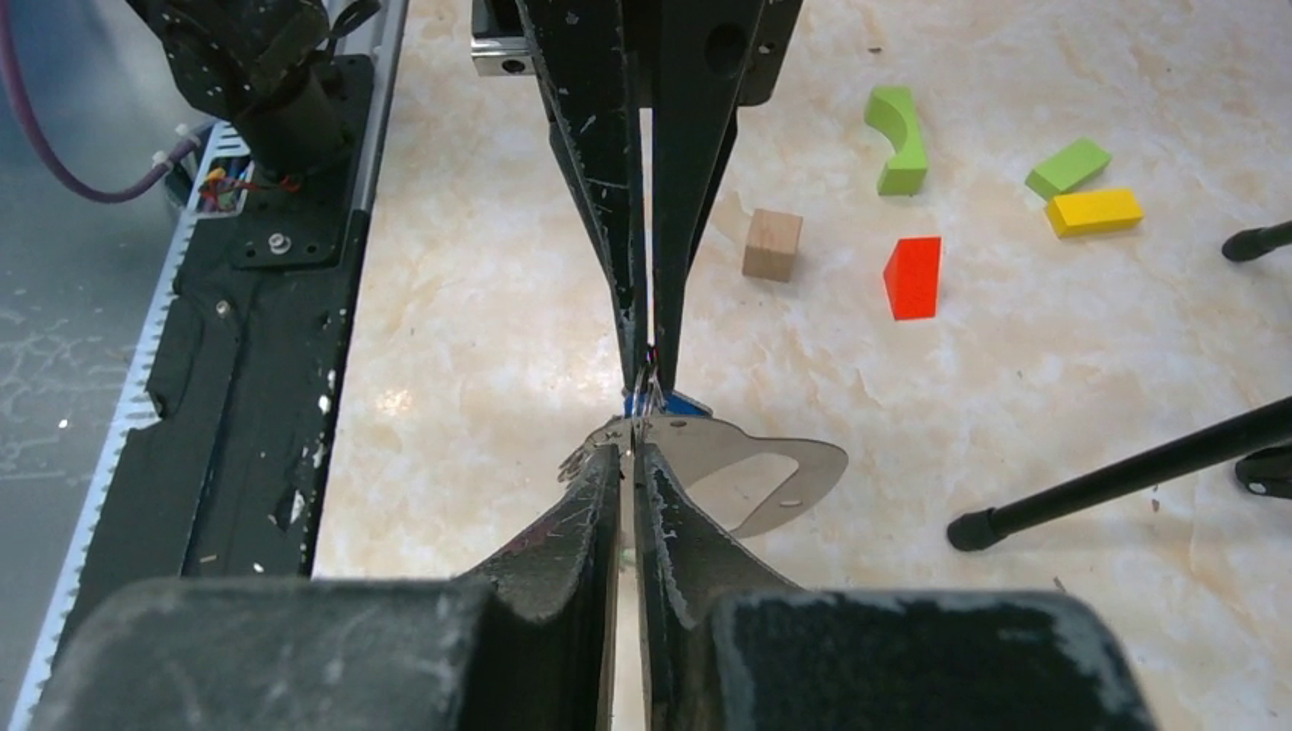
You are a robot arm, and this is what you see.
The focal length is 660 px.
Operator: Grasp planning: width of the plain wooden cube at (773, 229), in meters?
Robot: Roughly 0.030 m.
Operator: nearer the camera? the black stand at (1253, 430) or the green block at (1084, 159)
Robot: Going with the black stand.
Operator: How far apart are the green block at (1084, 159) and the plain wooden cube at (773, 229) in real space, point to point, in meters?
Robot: About 0.224 m, straight-line.
